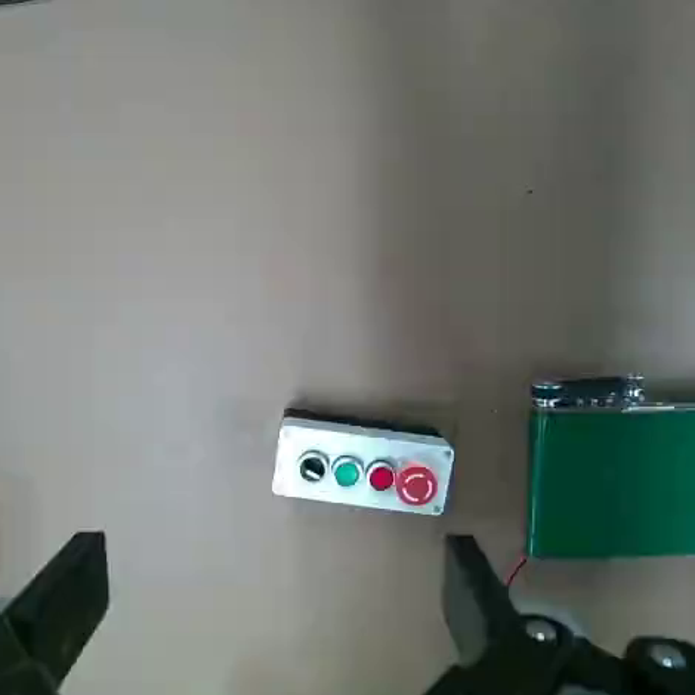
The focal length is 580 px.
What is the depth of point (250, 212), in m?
0.582
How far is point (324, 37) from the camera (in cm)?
55.6
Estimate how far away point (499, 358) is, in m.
0.608
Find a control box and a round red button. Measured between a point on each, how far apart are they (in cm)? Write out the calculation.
Control box: at (377, 466), depth ≈ 54.7 cm
Round red button: at (417, 485), depth ≈ 53.7 cm
Offset in the image plane ≈ 4.0 cm
Depth offset = 54.7 - 53.7 = 1.0 cm
Straight-line distance = √(offset in the image plane² + depth offset²) = √(4.0² + 1.0²) = 4.1 cm
